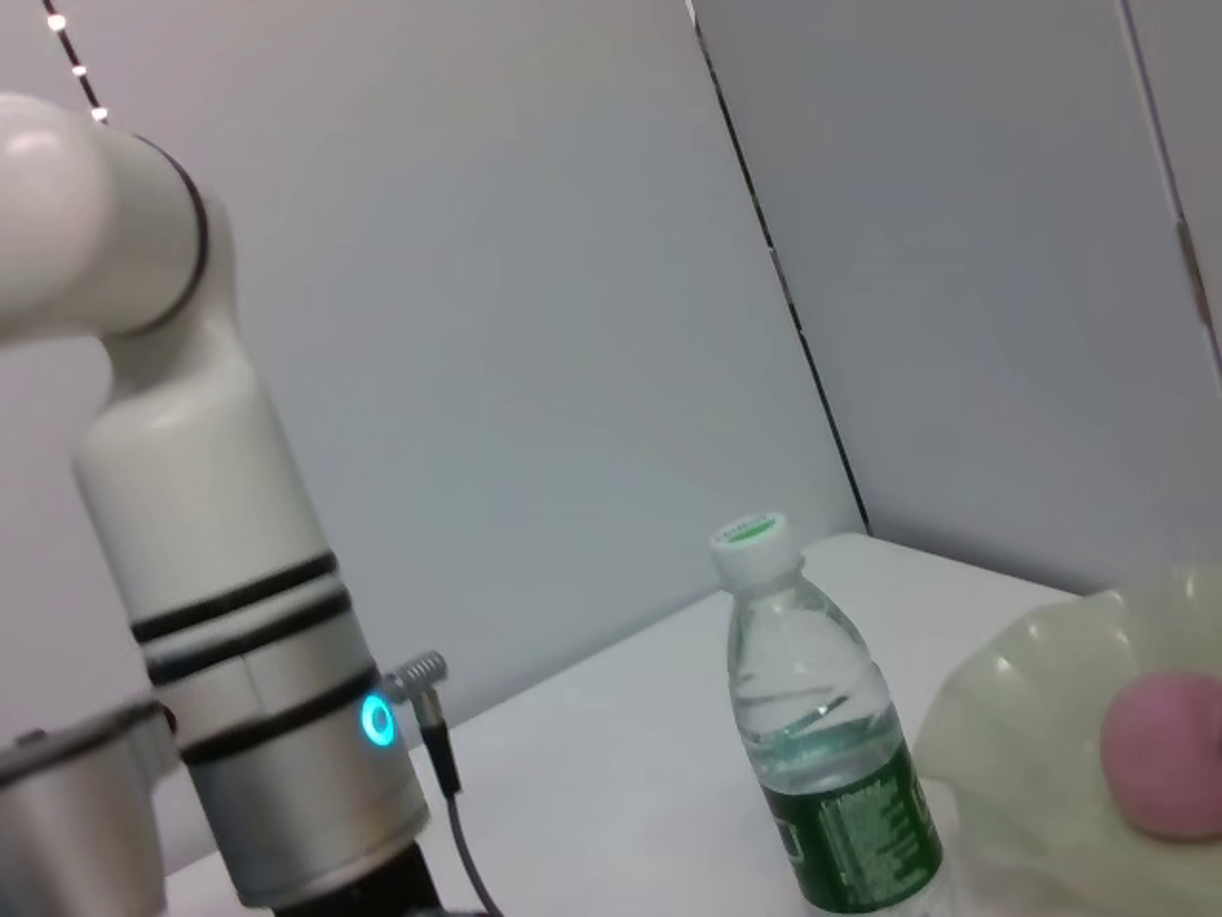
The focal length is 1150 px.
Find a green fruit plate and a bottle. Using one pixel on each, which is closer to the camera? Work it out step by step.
Green fruit plate: at (1030, 725), depth: about 51.0 cm
Bottle: at (825, 763), depth: about 42.5 cm
Depths: 42.5 < 51.0
Closer: bottle
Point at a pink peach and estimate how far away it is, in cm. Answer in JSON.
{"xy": [1169, 755], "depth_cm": 44.2}
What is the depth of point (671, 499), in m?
0.870
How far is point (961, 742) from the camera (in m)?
0.488
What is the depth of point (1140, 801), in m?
0.447
